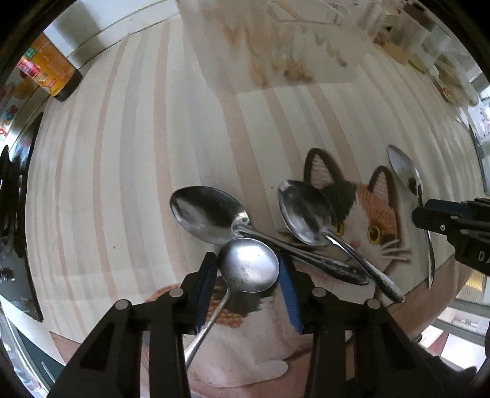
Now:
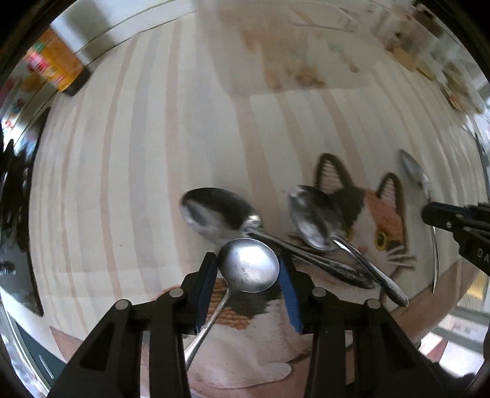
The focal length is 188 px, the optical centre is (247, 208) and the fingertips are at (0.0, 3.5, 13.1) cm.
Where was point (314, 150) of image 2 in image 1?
[303, 145]
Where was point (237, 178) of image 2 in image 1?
[226, 176]
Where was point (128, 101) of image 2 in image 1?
[119, 103]
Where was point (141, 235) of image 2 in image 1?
[135, 233]
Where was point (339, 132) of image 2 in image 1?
[329, 127]
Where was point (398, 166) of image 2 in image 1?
[390, 160]
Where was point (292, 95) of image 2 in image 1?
[279, 91]
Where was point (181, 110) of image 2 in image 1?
[170, 109]
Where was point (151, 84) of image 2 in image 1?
[140, 86]
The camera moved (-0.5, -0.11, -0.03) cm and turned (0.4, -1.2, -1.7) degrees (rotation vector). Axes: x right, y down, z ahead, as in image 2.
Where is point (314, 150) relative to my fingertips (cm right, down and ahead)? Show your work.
In image 1: (303, 145)
Lens distortion: small
Without the rotation = (303, 145) rotated by (-0.4, 1.2, 1.7) degrees = (309, 148)
Shift in x = 309 - 314 = -5 px, too small to triangulate
Estimated depth ≈ 13.9 cm
Right of the camera ≈ 5.4 cm
Down from the camera ≈ -4.7 cm
Offset = (right, down, depth) - fingertips = (5.4, -4.7, 13.9) - (0.0, 3.5, 13.1) = (5.4, -8.2, 0.8) cm
Between the fingers? no
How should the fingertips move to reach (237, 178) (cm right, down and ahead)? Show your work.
In image 1: (226, 176)
Lens distortion: small
Without the rotation = (226, 176) rotated by (-0.4, 1.2, 1.7) degrees = (231, 177)
Shift in x = 231 - 237 = -6 px, too small to triangulate
Estimated depth ≈ 13.9 cm
Right of the camera = (x - centre x) · depth / focal length = (237 - 247) · 13.9 / 188 = -0.7 cm
Down from the camera = (y - centre y) · depth / focal length = (178 - 208) · 13.9 / 188 = -2.2 cm
Offset = (right, down, depth) - fingertips = (-0.7, -2.2, 13.9) - (0.0, 3.5, 13.1) = (-0.7, -5.7, 0.8) cm
Between the fingers? no
